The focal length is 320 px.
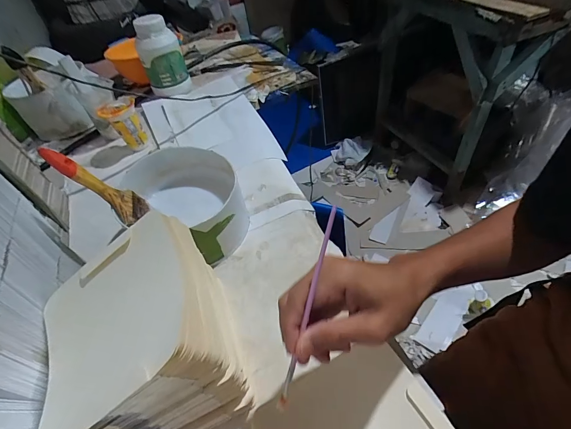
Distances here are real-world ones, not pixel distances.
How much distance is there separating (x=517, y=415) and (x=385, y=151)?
1.455m

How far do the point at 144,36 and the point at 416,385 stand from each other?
0.811 metres

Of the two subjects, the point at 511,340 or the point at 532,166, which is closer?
the point at 511,340

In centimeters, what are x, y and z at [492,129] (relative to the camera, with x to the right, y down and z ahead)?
(85.0, -35.0, 130.1)

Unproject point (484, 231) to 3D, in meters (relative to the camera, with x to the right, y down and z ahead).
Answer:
(0.214, 0.018, 0.341)

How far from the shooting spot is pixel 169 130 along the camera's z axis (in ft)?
2.244

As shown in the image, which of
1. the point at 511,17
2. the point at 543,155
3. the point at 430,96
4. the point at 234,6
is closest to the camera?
the point at 511,17

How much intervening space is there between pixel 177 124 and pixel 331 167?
3.458 ft

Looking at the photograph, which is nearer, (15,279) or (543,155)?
(15,279)

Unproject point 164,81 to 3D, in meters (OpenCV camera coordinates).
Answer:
(-0.290, -0.318, 0.757)

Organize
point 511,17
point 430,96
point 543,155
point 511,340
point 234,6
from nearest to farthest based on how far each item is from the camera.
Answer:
point 511,340 < point 511,17 < point 543,155 < point 430,96 < point 234,6

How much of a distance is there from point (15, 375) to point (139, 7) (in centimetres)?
241.4

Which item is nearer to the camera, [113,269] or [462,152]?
[113,269]

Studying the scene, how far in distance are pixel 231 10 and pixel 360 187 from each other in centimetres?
167.9

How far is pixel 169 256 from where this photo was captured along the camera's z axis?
0.970 ft

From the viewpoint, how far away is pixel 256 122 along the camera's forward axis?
0.695 meters

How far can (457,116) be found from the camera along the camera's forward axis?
126.3cm

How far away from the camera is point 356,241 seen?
1291 millimetres

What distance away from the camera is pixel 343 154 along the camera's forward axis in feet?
5.283

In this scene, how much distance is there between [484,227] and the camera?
1.154 ft

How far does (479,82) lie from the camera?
1.077 metres

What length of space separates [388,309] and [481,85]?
3.712ft

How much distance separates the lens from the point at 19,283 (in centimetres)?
32.2
